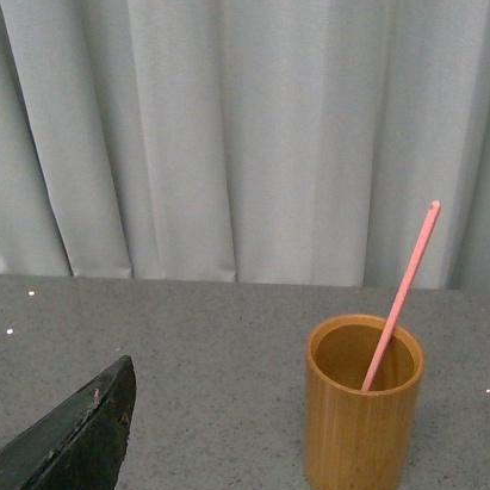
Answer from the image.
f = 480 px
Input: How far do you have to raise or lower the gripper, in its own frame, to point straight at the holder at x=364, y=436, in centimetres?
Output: In the gripper's frame, the vertical correction needed to align with the holder at x=364, y=436 is 19.0 centimetres down.
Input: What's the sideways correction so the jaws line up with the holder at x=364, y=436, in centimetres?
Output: 4.7 centimetres to the right.
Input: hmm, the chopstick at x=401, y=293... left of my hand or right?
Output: The chopstick at x=401, y=293? right.
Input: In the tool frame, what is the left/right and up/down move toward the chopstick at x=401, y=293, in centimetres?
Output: Go 7.8 centimetres to the right and 12.3 centimetres down.
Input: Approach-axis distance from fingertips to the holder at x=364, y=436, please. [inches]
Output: About 5.5 inches, forward only.
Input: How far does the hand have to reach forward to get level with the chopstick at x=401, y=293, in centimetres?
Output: 21.2 centimetres from the fingertips.
